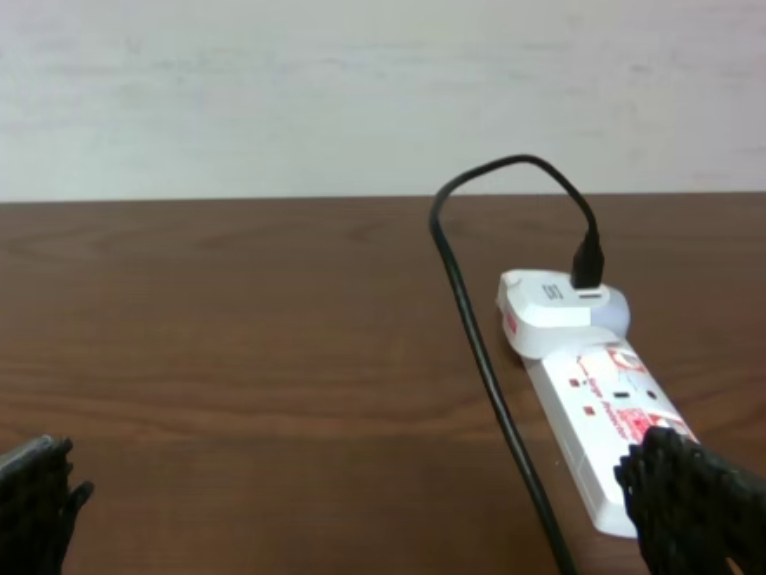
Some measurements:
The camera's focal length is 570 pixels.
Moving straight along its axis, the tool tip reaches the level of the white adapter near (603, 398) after 0.18 metres.
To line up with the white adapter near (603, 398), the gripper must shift right.
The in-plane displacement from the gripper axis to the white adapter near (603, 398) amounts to 0.14 metres right and 0.11 metres down.
